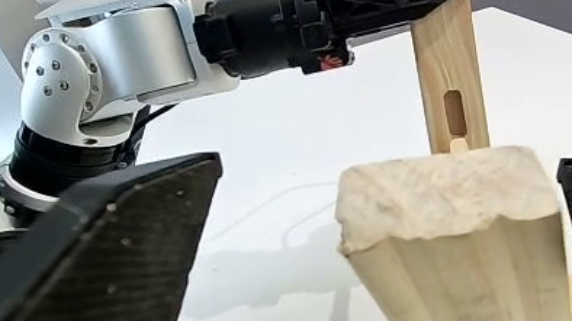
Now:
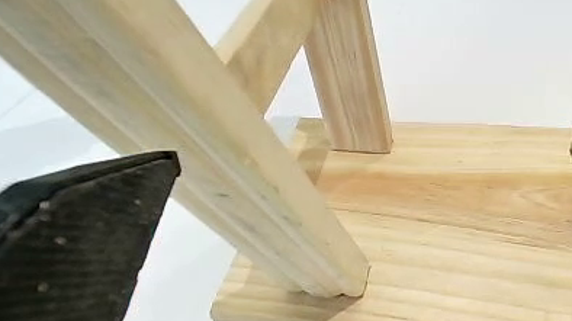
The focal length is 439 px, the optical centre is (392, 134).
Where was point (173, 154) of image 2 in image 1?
on the gripper
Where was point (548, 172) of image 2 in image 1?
out of view
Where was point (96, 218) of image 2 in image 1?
on the gripper
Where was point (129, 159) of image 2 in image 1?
on the gripper
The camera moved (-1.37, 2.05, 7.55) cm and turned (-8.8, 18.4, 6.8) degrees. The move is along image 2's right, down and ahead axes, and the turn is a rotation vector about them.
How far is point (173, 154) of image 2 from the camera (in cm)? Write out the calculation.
Same point in image 1: it moves with the camera, so can't triangulate
Estimated depth: about 10.2 cm
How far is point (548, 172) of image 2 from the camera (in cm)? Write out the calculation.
Same point in image 1: out of view, so can't triangulate
Estimated depth: about 23.8 cm
